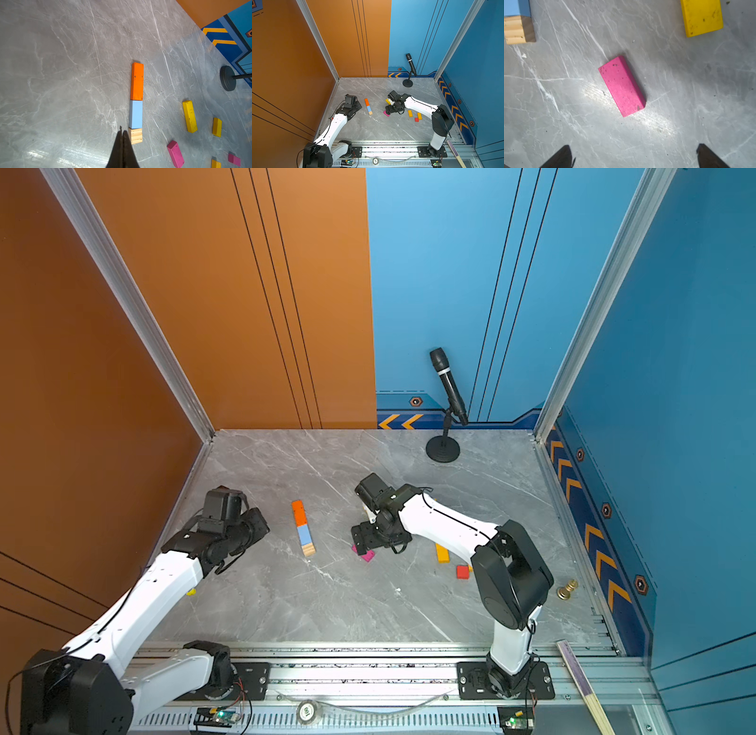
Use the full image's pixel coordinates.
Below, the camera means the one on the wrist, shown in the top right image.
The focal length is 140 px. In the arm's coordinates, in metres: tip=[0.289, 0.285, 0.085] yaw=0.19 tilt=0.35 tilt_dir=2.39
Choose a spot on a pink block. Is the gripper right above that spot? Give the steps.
Pink block: at (622, 86)
Where the gripper would land: (647, 109)
Error right in the picture: about -0.026 m
Error up in the picture: about 0.029 m
Picture right, in the arm's axes = (cos(yaw), sin(yaw)) = (cos(0.19), sin(0.19)) = (0.982, 0.189)
Picture up, in the arm's axes = (-sin(yaw), cos(yaw)) = (-0.189, 0.982)
Move = error right * picture right + error up * picture up = -0.026 * (0.982, 0.189) + 0.029 * (-0.189, 0.982) = (-0.031, 0.024) m
New position = tip + move = (0.289, 0.285) + (-0.031, 0.024) = (0.258, 0.309) m
Length of the move = sqrt((-0.031)^2 + 0.024^2) = 0.039 m
Lined up (within 0.02 m)? 0.039 >= 0.02, so no
